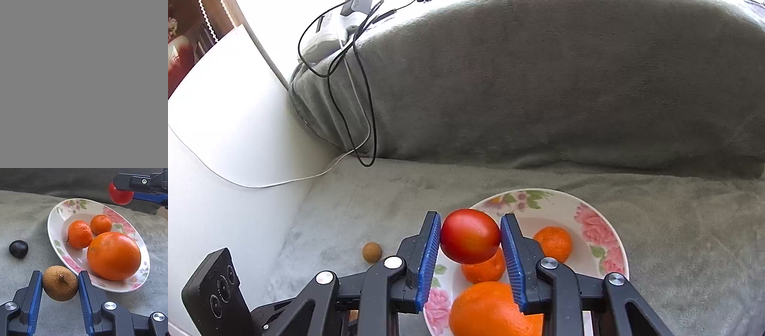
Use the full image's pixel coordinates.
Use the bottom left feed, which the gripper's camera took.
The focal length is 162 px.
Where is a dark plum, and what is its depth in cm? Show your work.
Position in the image: (18, 249)
Edge pixels: (9, 244), (27, 253)
Apparent size = √((27 - 9)² + (253 - 244)²) = 20 px
Physical size ≈ 2.4 cm
Depth = focal length × physical size / apparent size = 162 × 2.4 / 20 = 19.4 cm
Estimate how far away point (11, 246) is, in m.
0.191
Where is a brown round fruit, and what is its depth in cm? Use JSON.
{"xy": [60, 283], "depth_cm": 10.9}
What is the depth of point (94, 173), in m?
0.332
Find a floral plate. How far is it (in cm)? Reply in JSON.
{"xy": [56, 227], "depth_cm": 22.6}
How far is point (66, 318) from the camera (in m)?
0.163
